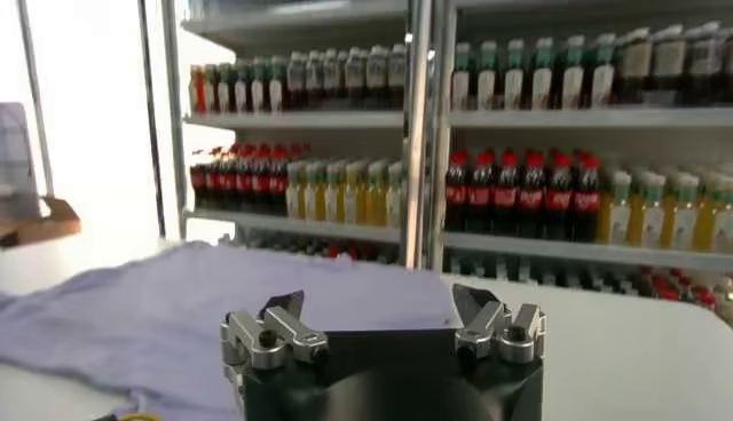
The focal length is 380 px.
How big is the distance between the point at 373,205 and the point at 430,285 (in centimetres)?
34.5

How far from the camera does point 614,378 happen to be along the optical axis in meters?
0.318

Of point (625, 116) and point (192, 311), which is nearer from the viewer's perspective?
point (192, 311)

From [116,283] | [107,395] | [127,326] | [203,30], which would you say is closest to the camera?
[107,395]

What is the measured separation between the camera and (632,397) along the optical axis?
0.983ft

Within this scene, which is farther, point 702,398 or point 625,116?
point 625,116

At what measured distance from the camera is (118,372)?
0.305 m

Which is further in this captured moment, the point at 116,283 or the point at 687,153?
the point at 687,153

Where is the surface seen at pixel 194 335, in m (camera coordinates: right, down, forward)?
(-0.163, 0.111, 0.348)

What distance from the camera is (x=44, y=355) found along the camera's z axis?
32.0 centimetres

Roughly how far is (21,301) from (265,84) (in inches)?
24.54

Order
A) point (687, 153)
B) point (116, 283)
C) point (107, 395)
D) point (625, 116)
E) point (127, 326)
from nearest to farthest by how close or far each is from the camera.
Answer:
point (107, 395)
point (127, 326)
point (116, 283)
point (625, 116)
point (687, 153)

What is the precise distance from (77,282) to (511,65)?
714 mm

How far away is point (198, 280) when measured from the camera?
1.434ft

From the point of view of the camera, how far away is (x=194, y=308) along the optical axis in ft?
1.269

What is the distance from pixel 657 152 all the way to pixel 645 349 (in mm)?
598

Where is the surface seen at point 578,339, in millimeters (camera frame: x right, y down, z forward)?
(200, 119, 362)

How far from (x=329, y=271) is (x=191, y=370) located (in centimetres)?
19.3

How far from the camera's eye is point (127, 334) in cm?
34.5

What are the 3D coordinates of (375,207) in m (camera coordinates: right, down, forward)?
(0.009, -0.015, 0.769)

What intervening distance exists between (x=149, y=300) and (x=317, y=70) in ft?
1.937

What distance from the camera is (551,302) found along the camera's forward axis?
1.359 feet

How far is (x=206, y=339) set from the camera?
0.346m
